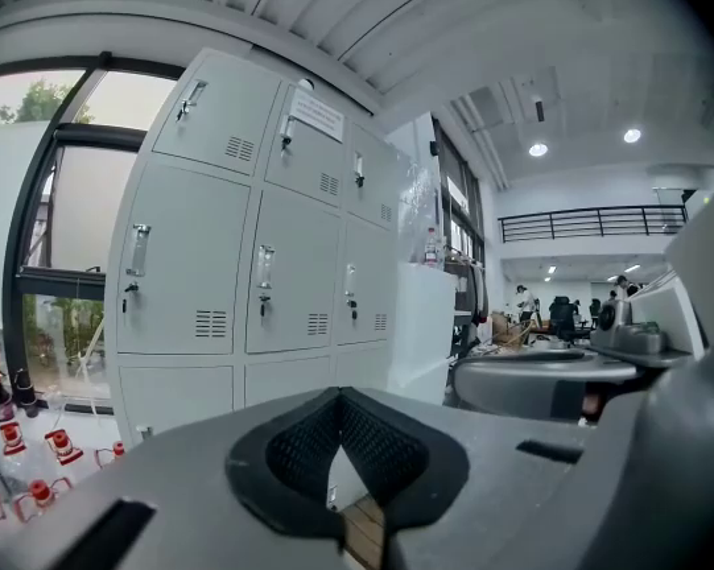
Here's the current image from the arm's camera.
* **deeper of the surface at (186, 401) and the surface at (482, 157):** the surface at (482, 157)
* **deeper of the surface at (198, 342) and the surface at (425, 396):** the surface at (425, 396)
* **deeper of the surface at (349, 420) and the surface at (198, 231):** the surface at (198, 231)
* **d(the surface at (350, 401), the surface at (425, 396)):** 1022 millimetres
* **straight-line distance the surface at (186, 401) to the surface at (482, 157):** 6677 millimetres
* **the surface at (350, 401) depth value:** 91 millimetres
